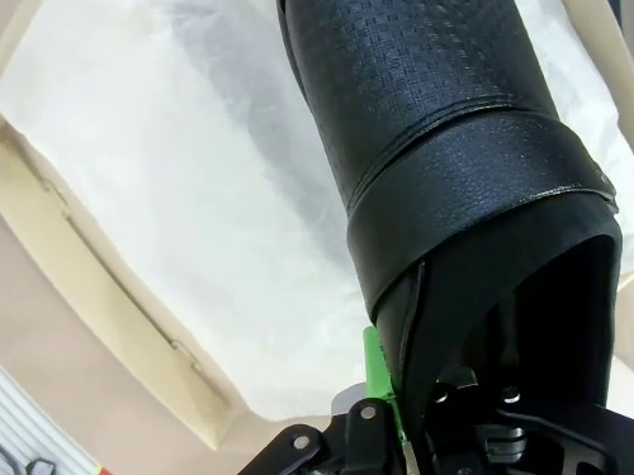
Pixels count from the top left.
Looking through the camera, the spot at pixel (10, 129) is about 29.9 centimetres away.
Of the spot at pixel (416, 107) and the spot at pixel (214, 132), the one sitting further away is the spot at pixel (214, 132).
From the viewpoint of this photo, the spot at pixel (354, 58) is 10.7 centimetres away.
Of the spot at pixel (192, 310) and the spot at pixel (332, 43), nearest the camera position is the spot at pixel (332, 43).
